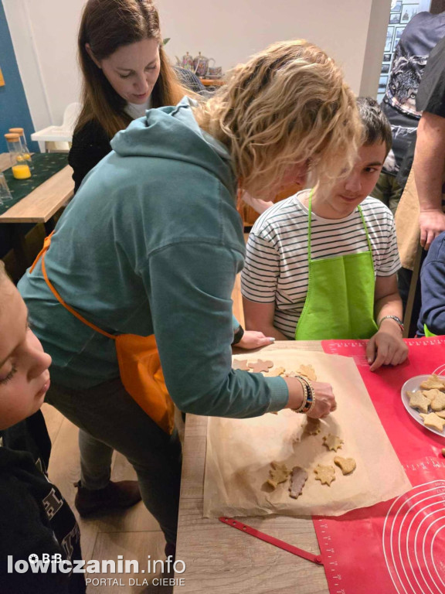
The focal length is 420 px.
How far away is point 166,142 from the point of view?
2.43 ft

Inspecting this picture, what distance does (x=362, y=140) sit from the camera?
1146 millimetres

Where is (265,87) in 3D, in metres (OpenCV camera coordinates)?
(0.07, -0.36, 0.71)

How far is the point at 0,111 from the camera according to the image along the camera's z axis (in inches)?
129

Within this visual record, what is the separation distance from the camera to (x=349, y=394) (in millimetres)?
1016

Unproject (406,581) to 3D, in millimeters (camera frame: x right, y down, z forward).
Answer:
(298, 459, 673)

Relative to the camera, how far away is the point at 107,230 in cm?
78

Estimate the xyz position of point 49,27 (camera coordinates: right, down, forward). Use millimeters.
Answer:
(-1515, -2352, 3635)

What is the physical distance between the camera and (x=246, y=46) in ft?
12.3

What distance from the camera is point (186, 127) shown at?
2.42 feet

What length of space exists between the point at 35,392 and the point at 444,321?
1.15m

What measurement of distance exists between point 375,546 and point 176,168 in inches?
28.8

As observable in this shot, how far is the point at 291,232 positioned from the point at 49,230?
2.12 m

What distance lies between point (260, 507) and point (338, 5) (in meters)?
4.12

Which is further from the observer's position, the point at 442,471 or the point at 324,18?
the point at 324,18

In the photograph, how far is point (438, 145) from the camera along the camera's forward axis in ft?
5.32

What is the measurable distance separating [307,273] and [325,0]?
11.1ft

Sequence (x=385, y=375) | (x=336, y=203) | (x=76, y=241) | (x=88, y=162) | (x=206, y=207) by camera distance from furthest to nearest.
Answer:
(x=88, y=162), (x=336, y=203), (x=385, y=375), (x=76, y=241), (x=206, y=207)

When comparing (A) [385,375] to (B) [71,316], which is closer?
(B) [71,316]

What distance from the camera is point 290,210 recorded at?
53.2 inches

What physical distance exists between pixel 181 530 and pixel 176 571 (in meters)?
0.07

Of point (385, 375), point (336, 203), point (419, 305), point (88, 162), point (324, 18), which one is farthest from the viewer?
point (324, 18)

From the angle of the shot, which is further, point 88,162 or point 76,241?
point 88,162
